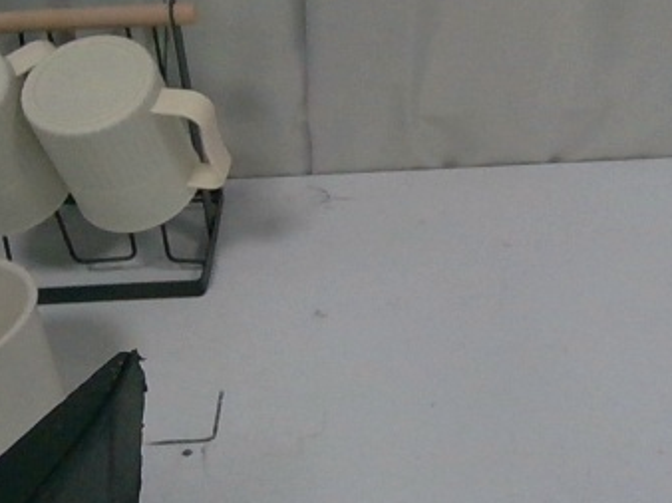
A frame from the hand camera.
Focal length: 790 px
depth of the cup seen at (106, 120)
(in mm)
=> 416
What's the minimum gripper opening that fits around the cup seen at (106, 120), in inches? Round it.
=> 3
